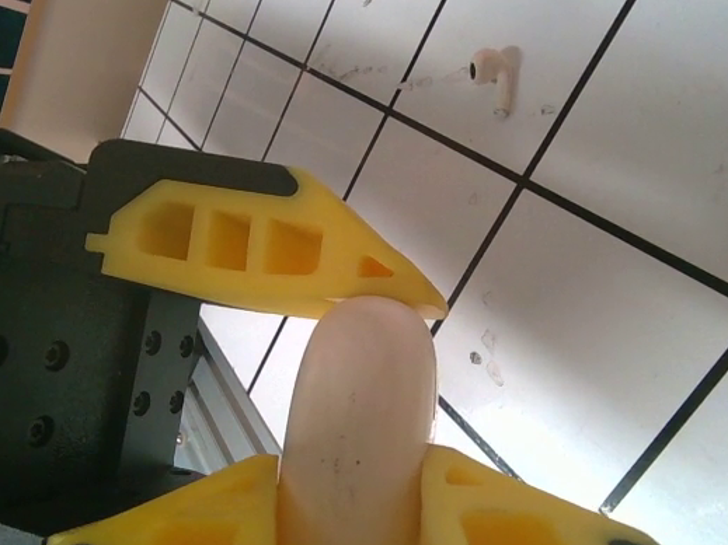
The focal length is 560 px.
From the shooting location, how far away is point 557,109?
23.3 cm

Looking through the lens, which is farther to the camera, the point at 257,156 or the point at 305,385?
the point at 257,156

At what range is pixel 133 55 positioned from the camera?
0.647 m

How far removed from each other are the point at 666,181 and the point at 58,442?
204 millimetres

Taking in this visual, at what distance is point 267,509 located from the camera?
7.4cm

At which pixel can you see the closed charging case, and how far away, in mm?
[355, 401], 83 mm

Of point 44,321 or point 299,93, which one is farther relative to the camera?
point 299,93

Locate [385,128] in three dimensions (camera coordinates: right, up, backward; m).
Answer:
(0.011, 0.079, -0.307)

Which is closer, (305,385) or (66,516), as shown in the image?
(305,385)

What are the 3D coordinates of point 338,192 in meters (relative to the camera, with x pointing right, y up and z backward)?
(-0.015, 0.047, -0.325)

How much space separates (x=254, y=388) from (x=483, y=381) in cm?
17.2

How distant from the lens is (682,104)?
19.9 centimetres

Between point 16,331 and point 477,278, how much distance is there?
184 mm

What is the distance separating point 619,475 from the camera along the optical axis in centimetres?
19.3

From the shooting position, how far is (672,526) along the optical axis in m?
0.180

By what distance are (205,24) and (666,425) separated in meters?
0.488

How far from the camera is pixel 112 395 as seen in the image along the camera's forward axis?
0.445 ft

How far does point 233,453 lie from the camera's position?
362 mm
